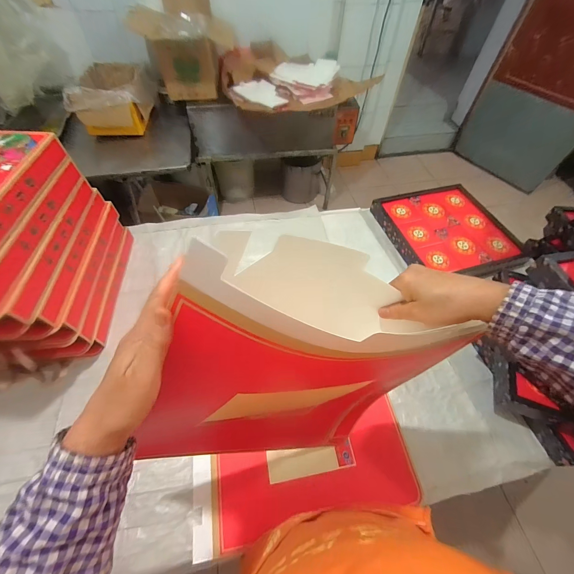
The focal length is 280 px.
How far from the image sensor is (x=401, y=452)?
670 millimetres

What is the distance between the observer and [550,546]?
1014mm

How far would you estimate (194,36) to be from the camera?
1272mm

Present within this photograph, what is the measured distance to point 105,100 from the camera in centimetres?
129.8

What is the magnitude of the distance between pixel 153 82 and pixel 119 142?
384 millimetres

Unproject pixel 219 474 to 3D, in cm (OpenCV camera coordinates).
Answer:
(-15.6, 43.4, 64.4)

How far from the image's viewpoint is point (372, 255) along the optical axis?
3.449ft

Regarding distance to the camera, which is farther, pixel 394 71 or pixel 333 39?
pixel 394 71

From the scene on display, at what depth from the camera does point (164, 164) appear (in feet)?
5.89

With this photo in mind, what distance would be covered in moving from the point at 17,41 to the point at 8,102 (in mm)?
265

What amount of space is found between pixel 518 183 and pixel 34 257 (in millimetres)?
2803

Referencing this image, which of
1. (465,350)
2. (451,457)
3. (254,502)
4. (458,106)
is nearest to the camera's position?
(254,502)

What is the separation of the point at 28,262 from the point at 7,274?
0.167 ft

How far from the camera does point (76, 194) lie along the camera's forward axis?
0.75 metres

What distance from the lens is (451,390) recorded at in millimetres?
771

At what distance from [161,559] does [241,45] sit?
2.13 meters

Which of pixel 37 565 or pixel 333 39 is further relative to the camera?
pixel 333 39

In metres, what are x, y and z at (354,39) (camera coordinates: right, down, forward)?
(0.388, -1.423, 1.602)

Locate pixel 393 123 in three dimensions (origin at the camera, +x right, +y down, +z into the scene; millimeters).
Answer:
(906, -1385, 2363)

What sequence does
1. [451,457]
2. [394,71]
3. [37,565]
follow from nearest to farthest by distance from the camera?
[37,565] → [451,457] → [394,71]

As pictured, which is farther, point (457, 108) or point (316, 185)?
point (457, 108)

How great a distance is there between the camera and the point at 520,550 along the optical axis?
105.9cm

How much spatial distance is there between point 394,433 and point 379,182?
6.894ft
